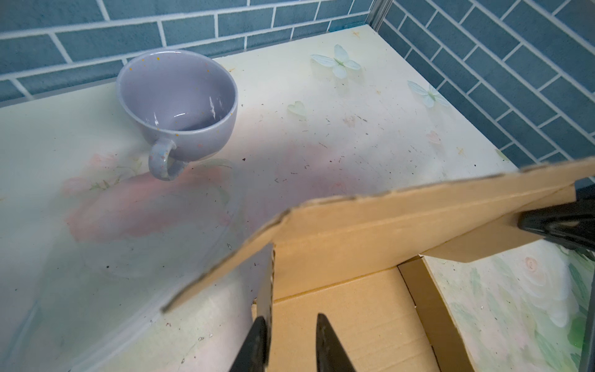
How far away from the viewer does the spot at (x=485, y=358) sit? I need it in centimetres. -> About 27.5 centimetres.
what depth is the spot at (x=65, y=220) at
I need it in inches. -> 8.7 inches.
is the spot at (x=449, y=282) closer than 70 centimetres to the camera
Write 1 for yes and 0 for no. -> 1
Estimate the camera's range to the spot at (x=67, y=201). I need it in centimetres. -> I'd estimate 22.9 centimetres.
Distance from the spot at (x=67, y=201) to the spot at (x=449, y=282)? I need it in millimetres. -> Close to 499 millimetres.
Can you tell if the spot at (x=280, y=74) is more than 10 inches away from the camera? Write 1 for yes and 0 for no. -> 1
